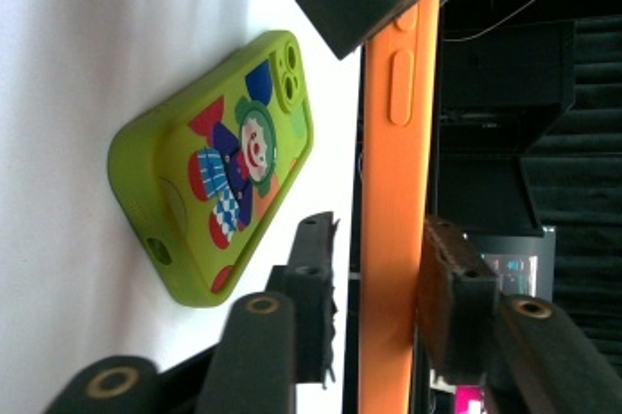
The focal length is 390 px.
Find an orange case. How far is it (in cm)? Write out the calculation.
Pixel: (400, 76)
Opposite edges: (363, 212), (424, 216)
Apparent size = √((424 − 363)² + (216 − 212)²) = 61 px
Actual size ≈ 1.2 cm
Depth = focal length × actual size ÷ apparent size = 390 × 1.2 ÷ 61 = 7.7 cm
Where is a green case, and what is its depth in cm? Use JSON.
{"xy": [207, 156], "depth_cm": 14.3}
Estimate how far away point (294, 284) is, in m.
0.075
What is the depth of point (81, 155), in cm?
10.5
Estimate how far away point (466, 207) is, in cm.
162.3
